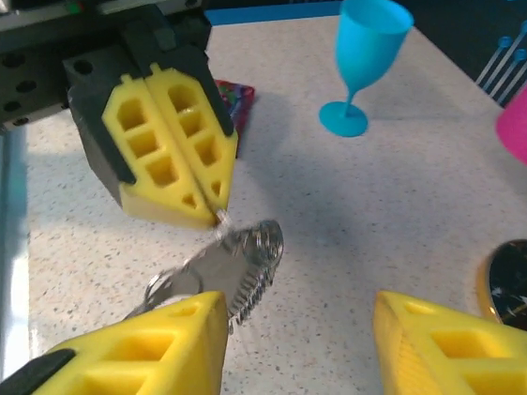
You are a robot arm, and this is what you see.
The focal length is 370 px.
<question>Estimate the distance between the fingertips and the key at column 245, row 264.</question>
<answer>67 millimetres.</answer>
